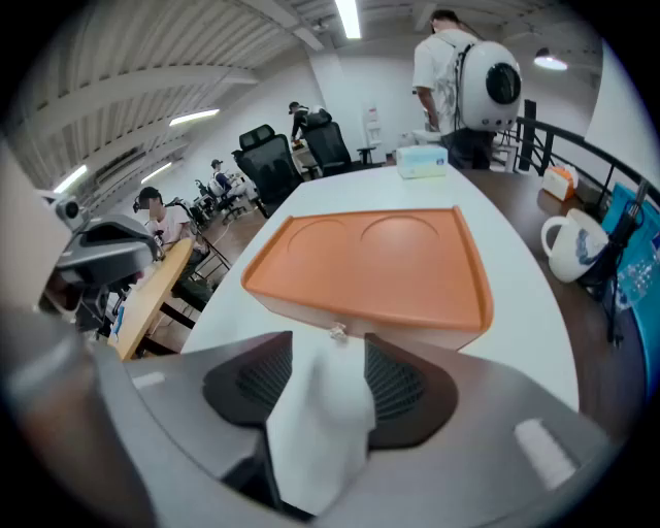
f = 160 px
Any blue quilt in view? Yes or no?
no
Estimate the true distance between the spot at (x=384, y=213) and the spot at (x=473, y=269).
~123 mm
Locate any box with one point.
(x=370, y=264)
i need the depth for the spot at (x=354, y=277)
~147 mm
